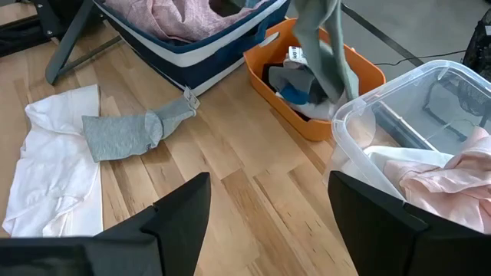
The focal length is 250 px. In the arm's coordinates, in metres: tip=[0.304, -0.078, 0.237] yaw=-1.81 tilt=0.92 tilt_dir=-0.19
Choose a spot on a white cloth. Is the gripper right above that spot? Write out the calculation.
White cloth: pixel (55, 199)
Spot straight below the gripper: (269, 254)
Offset right in the picture ≈ -0.305 m
Offset up in the picture ≈ 0.069 m
Picture right, in the arm's axes = (cos(yaw), sin(yaw)) = (cos(-1.81), sin(-1.81)) = (-0.237, -0.972)
Picture up, in the arm's axes = (-sin(yaw), cos(yaw)) = (0.972, -0.237)
Move = offset right * picture right + offset up * picture up = -0.305 * (-0.237, -0.972) + 0.069 * (0.972, -0.237) = (0.139, 0.280) m
Target = tip + move = (0.304, -0.078) + (0.139, 0.280) = (0.443, 0.202) m
Distance to move = sqrt(0.139^2 + 0.280^2) = 0.313 m
Lined up (within 0.02 m)? 0.313 >= 0.02, so no
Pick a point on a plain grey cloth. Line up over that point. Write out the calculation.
Plain grey cloth: pixel (123, 136)
Spot straight below the gripper: (269, 254)
Offset right in the picture ≈ -0.227 m
Offset up in the picture ≈ 0.169 m
Picture right, in the arm's axes = (cos(yaw), sin(yaw)) = (cos(-1.81), sin(-1.81)) = (-0.237, -0.972)
Picture up, in the arm's axes = (-sin(yaw), cos(yaw)) = (0.972, -0.237)
Move = offset right * picture right + offset up * picture up = -0.227 * (-0.237, -0.972) + 0.169 * (0.972, -0.237) = (0.218, 0.181) m
Target = tip + move = (0.304, -0.078) + (0.218, 0.181) = (0.522, 0.103) m
Distance to move = sqrt(0.218^2 + 0.181^2) = 0.283 m
Lined up before the move (within 0.02 m)? 0.283 >= 0.02, so no
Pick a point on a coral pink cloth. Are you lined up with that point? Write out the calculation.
Coral pink cloth: pixel (182, 20)
Spot straight below the gripper: (269, 254)
Offset right in the picture ≈ -0.119 m
Offset up in the picture ≈ 0.303 m
Picture right, in the arm's axes = (cos(yaw), sin(yaw)) = (cos(-1.81), sin(-1.81)) = (-0.237, -0.972)
Picture up, in the arm's axes = (-sin(yaw), cos(yaw)) = (0.972, -0.237)
Move = offset right * picture right + offset up * picture up = -0.119 * (-0.237, -0.972) + 0.303 * (0.972, -0.237) = (0.323, 0.044) m
Target = tip + move = (0.304, -0.078) + (0.323, 0.044) = (0.627, -0.034) m
Distance to move = sqrt(0.323^2 + 0.044^2) = 0.326 m
Lined up (within 0.02 m)? 0.326 >= 0.02, so no
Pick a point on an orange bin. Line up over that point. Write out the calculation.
Orange bin: pixel (265, 54)
Spot straight below the gripper: (269, 254)
Offset right in the picture ≈ 0.003 m
Offset up in the picture ≈ 0.323 m
Picture right, in the arm's axes = (cos(yaw), sin(yaw)) = (cos(-1.81), sin(-1.81)) = (-0.237, -0.972)
Picture up, in the arm's axes = (-sin(yaw), cos(yaw)) = (0.972, -0.237)
Move = offset right * picture right + offset up * picture up = 0.003 * (-0.237, -0.972) + 0.323 * (0.972, -0.237) = (0.313, -0.079) m
Target = tip + move = (0.304, -0.078) + (0.313, -0.079) = (0.617, -0.157) m
Distance to move = sqrt(0.313^2 + (-0.079)^2) = 0.323 m
Lined up before the move (within 0.02 m)? 0.323 >= 0.02, so no
